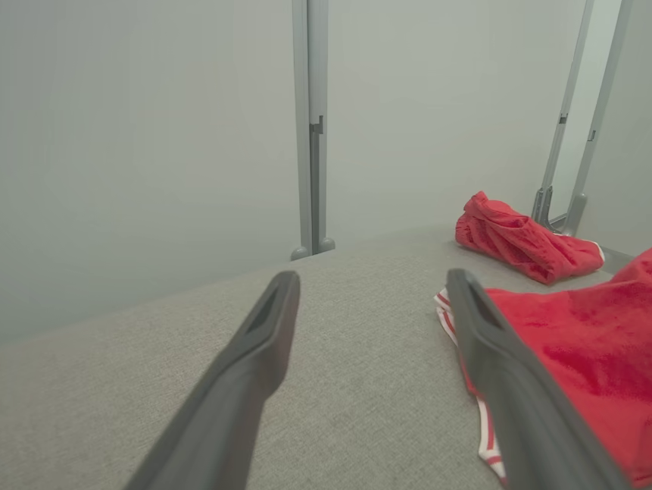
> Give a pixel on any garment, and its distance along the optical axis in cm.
(637,358), 20 cm
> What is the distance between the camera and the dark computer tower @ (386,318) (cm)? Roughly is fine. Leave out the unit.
no dark computer tower in view
